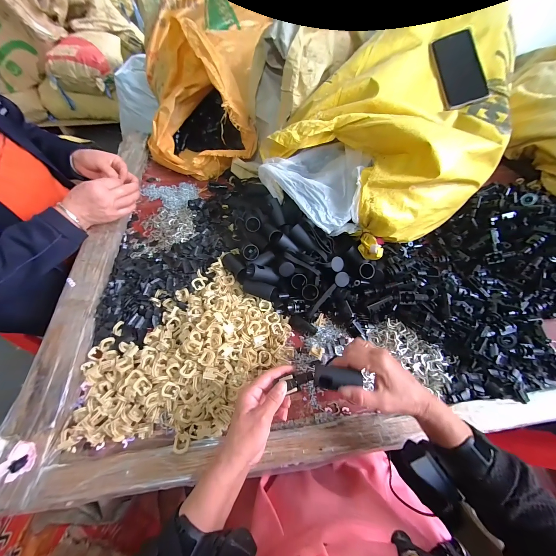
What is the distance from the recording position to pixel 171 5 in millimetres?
775

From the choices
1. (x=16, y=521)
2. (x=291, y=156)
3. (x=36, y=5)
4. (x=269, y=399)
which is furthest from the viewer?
(x=36, y=5)

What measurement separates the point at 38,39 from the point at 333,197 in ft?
7.43

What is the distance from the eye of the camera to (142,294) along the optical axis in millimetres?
466

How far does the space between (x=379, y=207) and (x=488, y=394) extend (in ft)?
1.23

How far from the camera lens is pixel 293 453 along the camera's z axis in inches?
14.06

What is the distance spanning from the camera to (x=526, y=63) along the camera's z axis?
2.646 feet

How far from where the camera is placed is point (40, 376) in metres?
0.38

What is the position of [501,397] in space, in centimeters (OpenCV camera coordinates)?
(37.3, 19.9, 40.1)

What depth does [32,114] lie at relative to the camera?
175.6cm

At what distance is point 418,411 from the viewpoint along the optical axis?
0.28 meters

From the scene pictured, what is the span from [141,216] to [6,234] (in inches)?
9.65

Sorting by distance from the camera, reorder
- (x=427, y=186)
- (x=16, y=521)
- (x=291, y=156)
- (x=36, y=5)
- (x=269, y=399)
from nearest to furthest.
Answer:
1. (x=269, y=399)
2. (x=427, y=186)
3. (x=291, y=156)
4. (x=16, y=521)
5. (x=36, y=5)

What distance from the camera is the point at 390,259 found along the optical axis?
493 millimetres

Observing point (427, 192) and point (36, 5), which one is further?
point (36, 5)

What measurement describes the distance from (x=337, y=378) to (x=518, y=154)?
0.96 meters

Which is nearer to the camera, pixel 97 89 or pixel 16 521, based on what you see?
pixel 16 521

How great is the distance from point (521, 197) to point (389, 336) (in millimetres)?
482

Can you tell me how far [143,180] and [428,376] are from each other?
0.83 metres

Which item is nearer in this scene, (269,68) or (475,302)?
(475,302)

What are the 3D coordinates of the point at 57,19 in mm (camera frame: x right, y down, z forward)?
(-1461, -1710, 1592)

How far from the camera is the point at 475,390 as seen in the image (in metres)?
0.42

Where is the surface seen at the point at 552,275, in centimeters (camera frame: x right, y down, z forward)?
(58.3, -0.6, 51.0)
